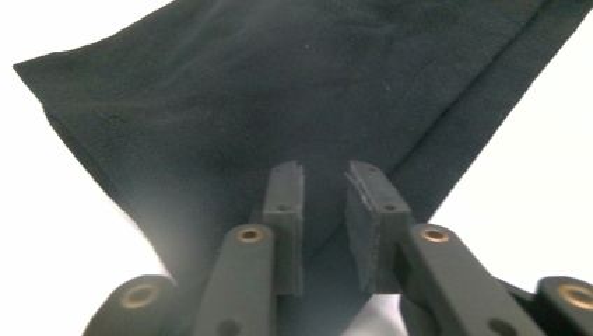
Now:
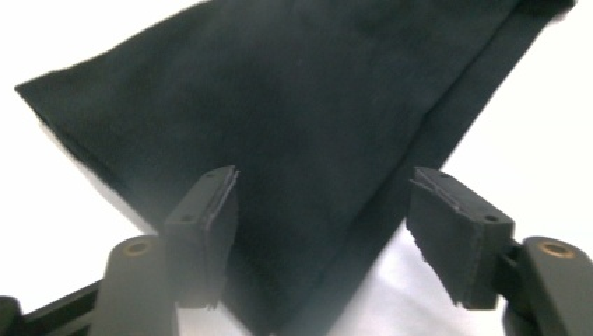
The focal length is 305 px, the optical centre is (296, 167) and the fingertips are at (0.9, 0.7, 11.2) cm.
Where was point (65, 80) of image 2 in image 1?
[67, 62]
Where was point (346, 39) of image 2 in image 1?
[361, 20]
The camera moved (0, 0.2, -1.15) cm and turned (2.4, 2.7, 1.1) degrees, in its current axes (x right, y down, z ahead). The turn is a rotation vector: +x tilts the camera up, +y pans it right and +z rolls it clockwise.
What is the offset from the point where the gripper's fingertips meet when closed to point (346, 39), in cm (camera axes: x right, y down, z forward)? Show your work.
Match in image 1: (361, 20)
Lens distortion: small
Corrected for the turn = (361, 20) rotated by (-2.4, -2.7, -1.1) degrees = (342, 36)
Disparity in x = 342 - 346 = -4 px, too small to triangulate
Estimated depth ≈ 18.0 cm
Right of the camera = (x - centre x) × depth / focal length = (346 - 296) × 18.0 / 305 = 3.0 cm
Down from the camera = (y - centre y) × depth / focal length = (39 - 167) × 18.0 / 305 = -7.6 cm
From the fingertips = (right, down, depth) - fingertips = (3.0, -7.6, 18.0) - (0.9, 0.7, 11.2) = (2.1, -8.3, 6.8) cm
Would the fingertips close on that exact spot? no
